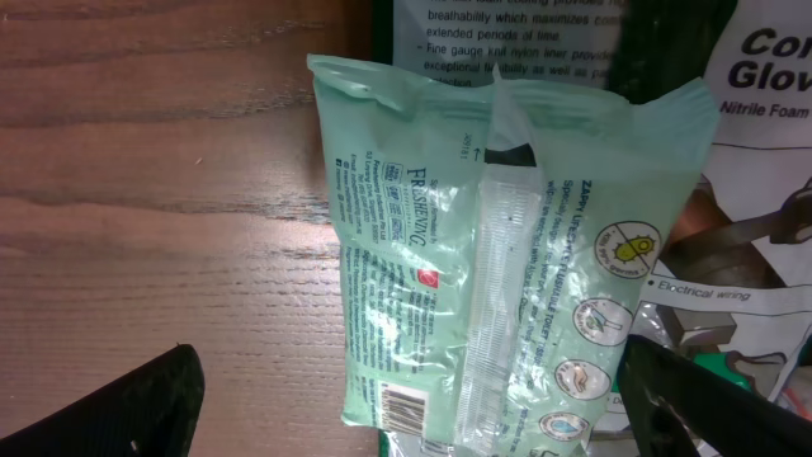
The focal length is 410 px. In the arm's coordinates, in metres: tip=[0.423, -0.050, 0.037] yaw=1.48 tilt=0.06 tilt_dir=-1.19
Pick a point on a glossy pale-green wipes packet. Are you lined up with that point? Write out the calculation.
Glossy pale-green wipes packet: pixel (419, 254)
Going straight down, the gripper lands at: (405, 326)
Error right in the image: about 0.004 m
Error up in the image: about 0.024 m
Image right, in the arm's axes = (cos(yaw), sin(yaw)) = (cos(1.48), sin(1.48)) = (0.091, 0.996)
Image up, in the arm's axes = (-sin(yaw), cos(yaw)) = (-0.996, 0.091)
Move = error right * image right + error up * image up = 0.004 * (0.091, 0.996) + 0.024 * (-0.996, 0.091) = (-0.024, 0.006) m
Goal = tip + move = (0.423, -0.050) + (-0.024, 0.006) = (0.399, -0.044) m
Distance to move = sqrt((-0.024)^2 + 0.006^2) = 0.025 m
Lined up (within 0.02 m)? 0.025 >= 0.02, so no
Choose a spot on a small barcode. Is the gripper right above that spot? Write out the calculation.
Small barcode: pixel (404, 409)
Going straight down, the gripper lands at: (405, 326)
Error right in the image: about 0.000 m
Error up in the image: about -0.036 m
Image right, in the arm's axes = (cos(yaw), sin(yaw)) = (cos(1.48), sin(1.48)) = (0.091, 0.996)
Image up, in the arm's axes = (-sin(yaw), cos(yaw)) = (-0.996, 0.091)
Move = error right * image right + error up * image up = 0.000 * (0.091, 0.996) + (-0.036) * (-0.996, 0.091) = (0.036, -0.003) m
Goal = tip + move = (0.423, -0.050) + (0.036, -0.003) = (0.459, -0.053) m
Distance to move = sqrt(0.036^2 + (-0.003)^2) = 0.036 m
Lined up (within 0.02 m)? 0.036 >= 0.02, so no
